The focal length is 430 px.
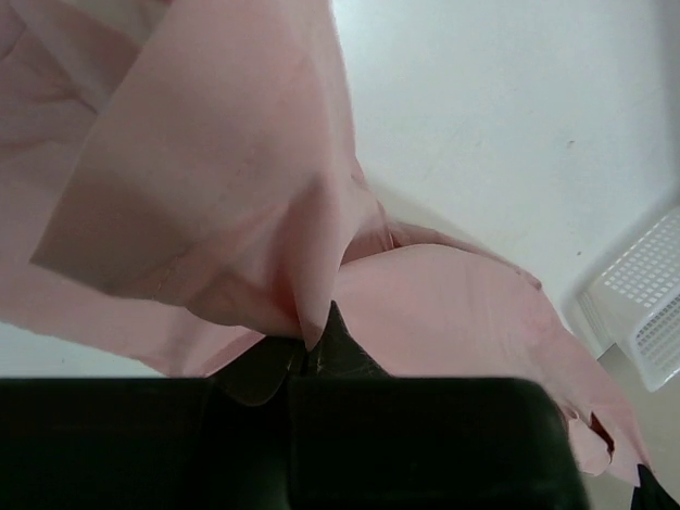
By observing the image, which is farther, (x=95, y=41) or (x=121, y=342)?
(x=121, y=342)

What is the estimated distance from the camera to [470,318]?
0.451m

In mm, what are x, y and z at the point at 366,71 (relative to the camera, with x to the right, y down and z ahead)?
(21, -145, 337)

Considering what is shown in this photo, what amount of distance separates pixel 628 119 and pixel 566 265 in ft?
0.697

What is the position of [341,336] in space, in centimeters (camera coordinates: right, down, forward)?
(0.0, 2.0, 10.5)

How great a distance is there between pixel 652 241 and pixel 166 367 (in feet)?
2.329

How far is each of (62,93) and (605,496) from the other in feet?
3.477

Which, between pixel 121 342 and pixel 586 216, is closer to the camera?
pixel 121 342

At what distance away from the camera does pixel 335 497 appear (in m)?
0.029

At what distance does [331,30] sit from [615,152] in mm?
419

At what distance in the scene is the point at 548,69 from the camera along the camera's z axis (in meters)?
0.418

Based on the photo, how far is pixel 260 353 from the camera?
0.309ft

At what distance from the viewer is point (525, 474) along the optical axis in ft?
0.098

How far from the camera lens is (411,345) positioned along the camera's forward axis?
414mm

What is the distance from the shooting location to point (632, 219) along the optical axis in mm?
643

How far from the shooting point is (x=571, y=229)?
584mm

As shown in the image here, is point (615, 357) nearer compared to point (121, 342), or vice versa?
point (121, 342)

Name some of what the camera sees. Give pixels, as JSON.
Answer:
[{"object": "fabric", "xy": [211, 180]}]
